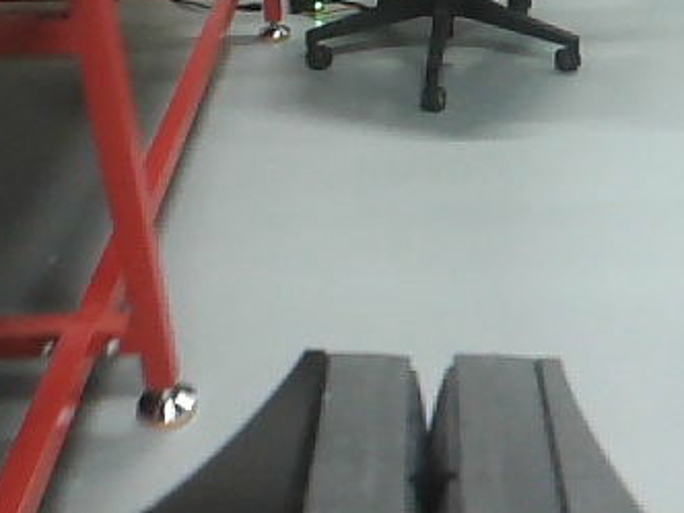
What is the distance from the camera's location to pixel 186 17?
8.711 ft

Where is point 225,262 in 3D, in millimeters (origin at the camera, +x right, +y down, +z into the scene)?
(-192, 9, 1707)

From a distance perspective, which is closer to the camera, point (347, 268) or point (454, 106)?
point (347, 268)

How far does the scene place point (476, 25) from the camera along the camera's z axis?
2.525m

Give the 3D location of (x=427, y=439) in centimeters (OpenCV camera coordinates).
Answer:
(0.9, 2.0, 11.2)

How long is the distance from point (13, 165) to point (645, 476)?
4.405 feet

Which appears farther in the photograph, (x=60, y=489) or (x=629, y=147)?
(x=629, y=147)

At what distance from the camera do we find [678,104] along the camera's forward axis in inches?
82.89

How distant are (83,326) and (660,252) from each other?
0.920 metres

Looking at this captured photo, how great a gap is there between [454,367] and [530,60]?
230.6 cm

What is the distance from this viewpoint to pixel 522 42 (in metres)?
2.418

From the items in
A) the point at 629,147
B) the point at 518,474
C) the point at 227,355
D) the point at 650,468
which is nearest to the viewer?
the point at 518,474

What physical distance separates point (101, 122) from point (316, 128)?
0.968 meters

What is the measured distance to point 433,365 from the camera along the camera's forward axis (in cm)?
147.0

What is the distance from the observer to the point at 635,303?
155.1cm

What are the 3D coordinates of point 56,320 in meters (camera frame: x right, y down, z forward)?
(-0.370, 0.082, 1.362)

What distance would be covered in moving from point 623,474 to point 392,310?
0.448 metres

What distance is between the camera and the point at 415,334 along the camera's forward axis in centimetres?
152.1

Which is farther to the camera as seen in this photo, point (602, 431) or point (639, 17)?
point (639, 17)

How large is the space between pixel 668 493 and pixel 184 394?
63.5 cm

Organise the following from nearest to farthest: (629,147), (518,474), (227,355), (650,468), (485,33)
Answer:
(518,474)
(650,468)
(227,355)
(629,147)
(485,33)

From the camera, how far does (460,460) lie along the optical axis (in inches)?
4.06

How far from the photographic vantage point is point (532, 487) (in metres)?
0.099
